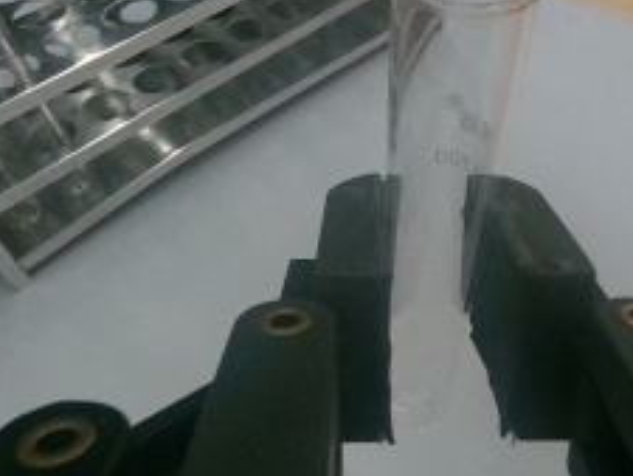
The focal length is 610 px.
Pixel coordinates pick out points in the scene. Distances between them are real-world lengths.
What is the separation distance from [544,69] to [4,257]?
0.257 meters

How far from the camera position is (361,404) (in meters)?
0.080

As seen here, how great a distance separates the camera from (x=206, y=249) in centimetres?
25.3

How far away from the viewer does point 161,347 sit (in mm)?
227

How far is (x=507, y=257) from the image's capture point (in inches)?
3.13

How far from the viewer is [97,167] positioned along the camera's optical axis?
0.252m

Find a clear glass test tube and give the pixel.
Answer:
(443,108)

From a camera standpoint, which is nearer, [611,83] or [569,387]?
[569,387]

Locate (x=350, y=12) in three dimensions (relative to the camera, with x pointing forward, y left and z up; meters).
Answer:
(0.300, -0.017, 0.111)

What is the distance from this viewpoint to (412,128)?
2.84 inches

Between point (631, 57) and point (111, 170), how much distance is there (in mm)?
258

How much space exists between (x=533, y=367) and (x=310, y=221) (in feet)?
0.598

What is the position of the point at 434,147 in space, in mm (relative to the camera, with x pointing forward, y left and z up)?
(73, -14, 11)

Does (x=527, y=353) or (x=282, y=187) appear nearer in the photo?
(x=527, y=353)

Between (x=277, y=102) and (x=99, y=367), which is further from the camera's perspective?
(x=277, y=102)

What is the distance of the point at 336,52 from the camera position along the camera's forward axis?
0.983 ft

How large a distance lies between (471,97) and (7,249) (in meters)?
0.214

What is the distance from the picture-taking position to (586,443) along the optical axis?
0.240 ft
